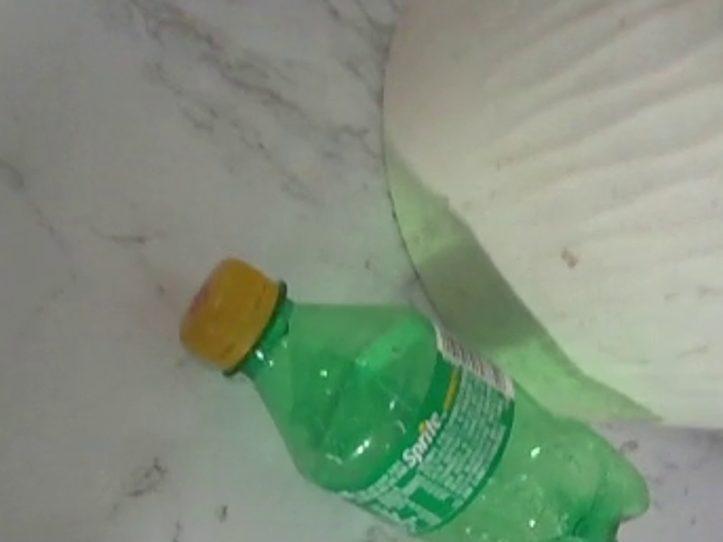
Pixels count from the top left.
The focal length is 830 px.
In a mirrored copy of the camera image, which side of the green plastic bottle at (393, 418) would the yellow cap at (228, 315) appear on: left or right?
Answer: right
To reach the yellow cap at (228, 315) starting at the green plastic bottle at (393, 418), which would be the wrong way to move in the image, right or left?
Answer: right
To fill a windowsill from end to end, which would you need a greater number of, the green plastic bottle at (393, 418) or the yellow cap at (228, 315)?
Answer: the yellow cap
